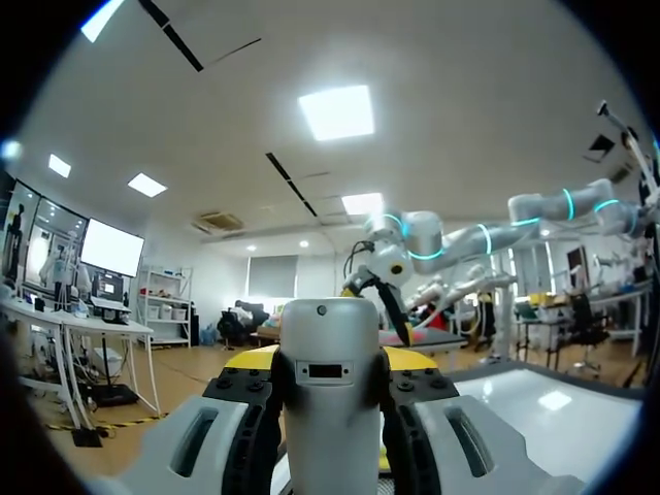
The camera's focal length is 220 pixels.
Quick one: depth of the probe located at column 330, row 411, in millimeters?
Maybe 78 millimeters.
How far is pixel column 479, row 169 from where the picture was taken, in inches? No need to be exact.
Somewhere near 90 inches.
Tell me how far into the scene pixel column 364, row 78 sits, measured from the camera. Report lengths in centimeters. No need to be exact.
It's about 132 centimeters away.
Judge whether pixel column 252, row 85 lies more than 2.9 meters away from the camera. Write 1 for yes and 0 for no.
0
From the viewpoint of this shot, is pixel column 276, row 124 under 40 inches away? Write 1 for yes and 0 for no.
0
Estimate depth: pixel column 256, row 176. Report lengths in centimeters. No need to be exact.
It's about 262 centimeters away.
